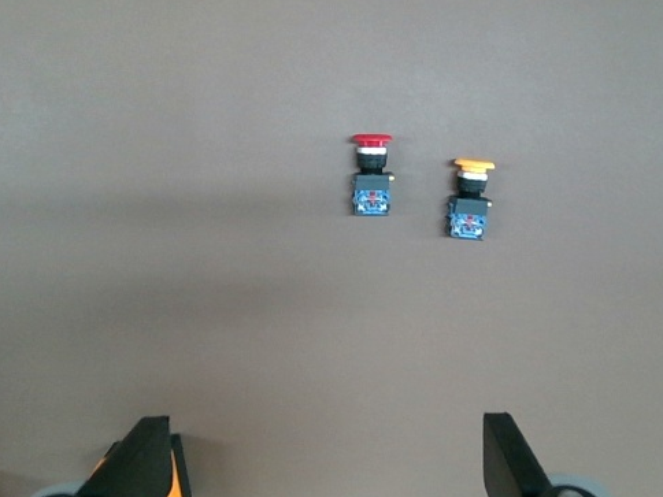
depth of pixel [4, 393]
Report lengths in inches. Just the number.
22.3
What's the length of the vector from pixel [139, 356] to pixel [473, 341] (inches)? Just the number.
13.8
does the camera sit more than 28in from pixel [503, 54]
no
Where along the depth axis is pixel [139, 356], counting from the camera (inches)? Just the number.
22.1
